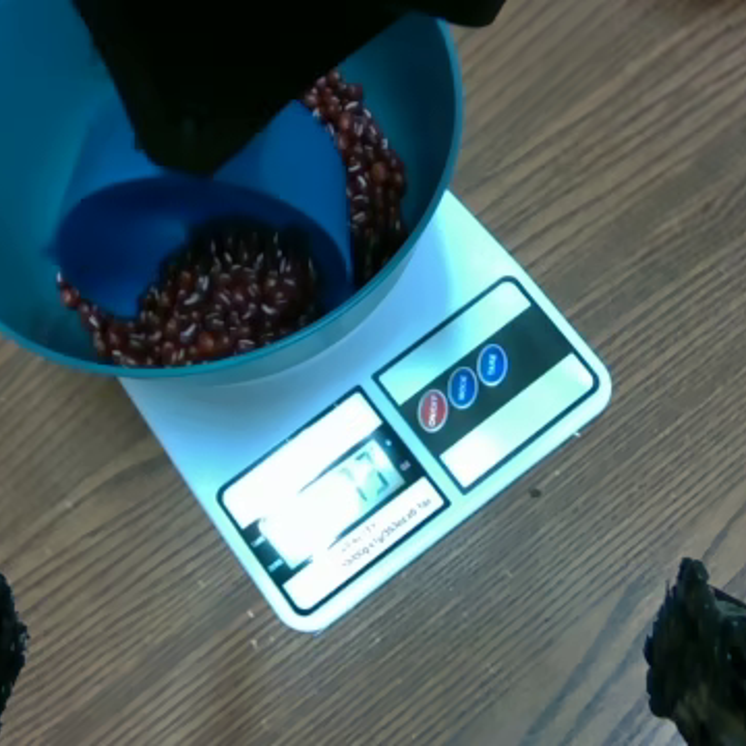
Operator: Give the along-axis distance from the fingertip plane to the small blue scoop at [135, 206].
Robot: Roughly 0.124 metres.
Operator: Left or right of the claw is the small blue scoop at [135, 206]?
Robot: Left.
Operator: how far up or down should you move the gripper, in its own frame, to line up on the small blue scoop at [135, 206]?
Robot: Up 0.031 metres.
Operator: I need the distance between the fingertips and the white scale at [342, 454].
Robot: Roughly 0.157 metres.
